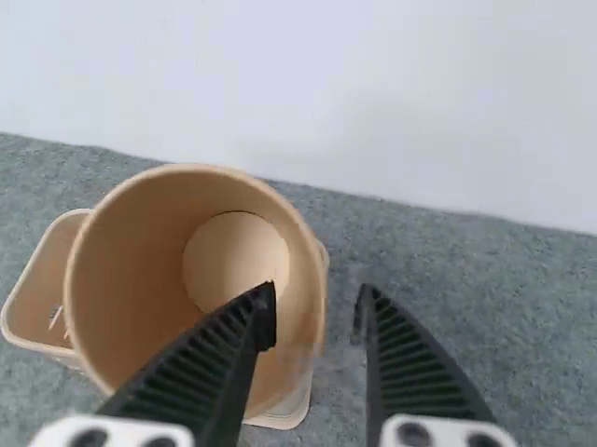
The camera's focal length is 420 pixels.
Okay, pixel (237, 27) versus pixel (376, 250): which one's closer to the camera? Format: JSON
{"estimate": "pixel (237, 27)"}
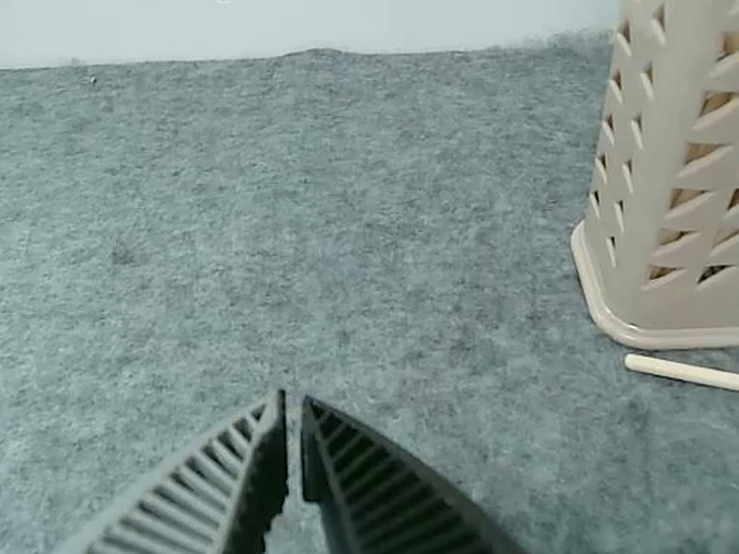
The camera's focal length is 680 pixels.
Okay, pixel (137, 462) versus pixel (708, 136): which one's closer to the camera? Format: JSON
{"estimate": "pixel (708, 136)"}
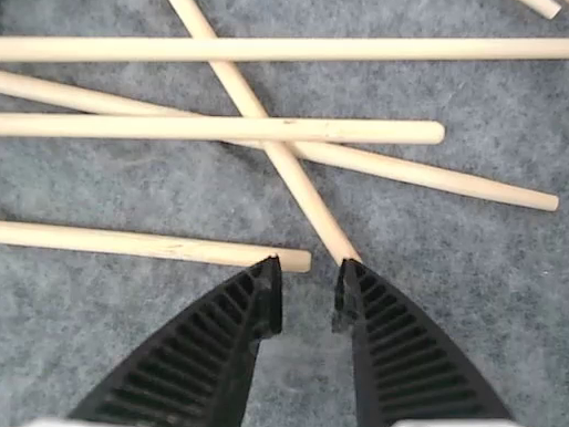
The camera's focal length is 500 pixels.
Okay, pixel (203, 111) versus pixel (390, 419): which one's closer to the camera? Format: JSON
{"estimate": "pixel (390, 419)"}
